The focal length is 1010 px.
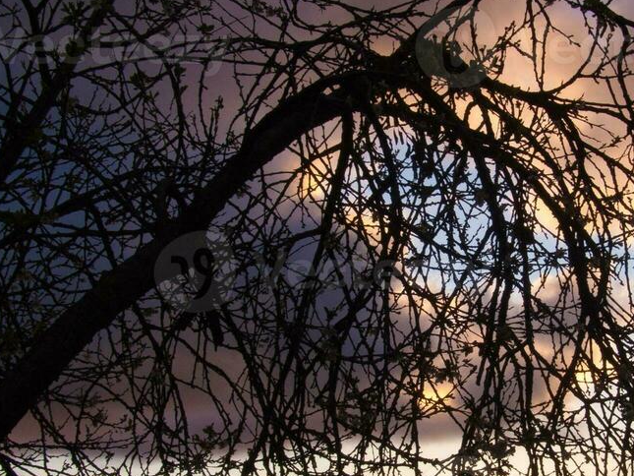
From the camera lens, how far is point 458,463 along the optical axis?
13.8 ft

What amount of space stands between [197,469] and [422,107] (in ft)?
7.60

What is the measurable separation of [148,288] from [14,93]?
5.15 feet

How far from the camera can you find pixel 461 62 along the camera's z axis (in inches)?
194

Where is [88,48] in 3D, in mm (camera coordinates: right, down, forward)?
(-1347, -1125, 6366)

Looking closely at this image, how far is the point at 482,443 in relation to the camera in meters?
4.19

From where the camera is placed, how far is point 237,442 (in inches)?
215

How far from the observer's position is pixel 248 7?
6.44 meters

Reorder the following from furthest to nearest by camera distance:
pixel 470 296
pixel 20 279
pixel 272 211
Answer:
pixel 20 279 → pixel 272 211 → pixel 470 296

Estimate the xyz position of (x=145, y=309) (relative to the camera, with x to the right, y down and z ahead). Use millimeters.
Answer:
(-935, 399, 5738)

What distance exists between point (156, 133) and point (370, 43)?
173 centimetres

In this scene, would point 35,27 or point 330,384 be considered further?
point 35,27

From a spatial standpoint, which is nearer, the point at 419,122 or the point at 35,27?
the point at 419,122

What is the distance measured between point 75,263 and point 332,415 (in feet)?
7.87

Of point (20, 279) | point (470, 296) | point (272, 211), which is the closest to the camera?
point (470, 296)

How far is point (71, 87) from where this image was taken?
6.48 metres

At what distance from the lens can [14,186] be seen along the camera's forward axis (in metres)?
6.21

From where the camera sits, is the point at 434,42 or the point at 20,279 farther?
the point at 20,279

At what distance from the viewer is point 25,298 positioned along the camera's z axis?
6.58m

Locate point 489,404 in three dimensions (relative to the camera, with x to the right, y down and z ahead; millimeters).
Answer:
(759, 737, 4390)

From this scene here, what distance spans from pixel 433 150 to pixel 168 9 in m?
2.77

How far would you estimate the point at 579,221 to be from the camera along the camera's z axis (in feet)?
15.1

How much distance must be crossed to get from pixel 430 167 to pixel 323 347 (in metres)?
0.96
